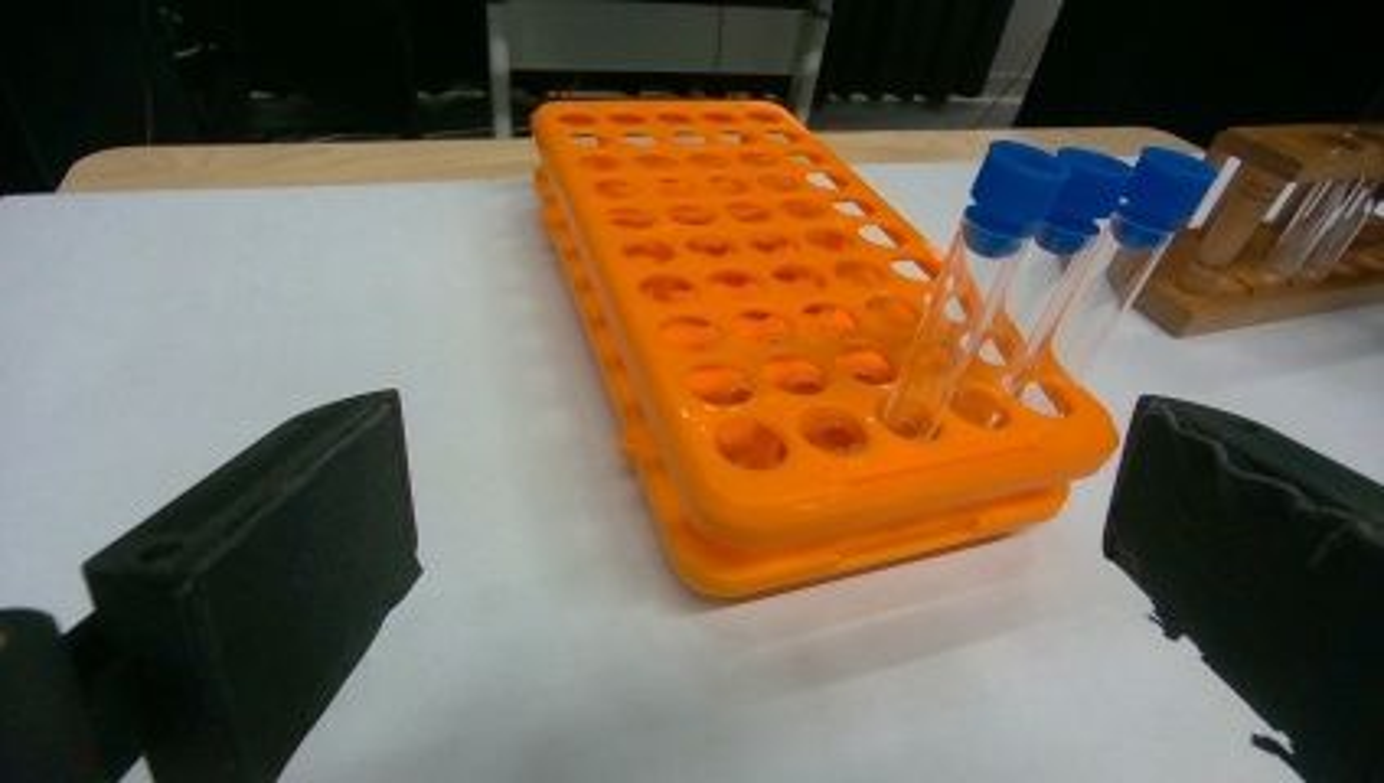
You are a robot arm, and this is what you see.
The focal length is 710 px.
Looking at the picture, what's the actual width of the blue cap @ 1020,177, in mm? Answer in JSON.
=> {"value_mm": 15}
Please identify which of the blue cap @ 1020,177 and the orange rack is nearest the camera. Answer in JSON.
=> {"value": "blue cap"}
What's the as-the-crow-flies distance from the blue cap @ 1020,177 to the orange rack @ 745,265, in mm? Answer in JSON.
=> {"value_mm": 109}
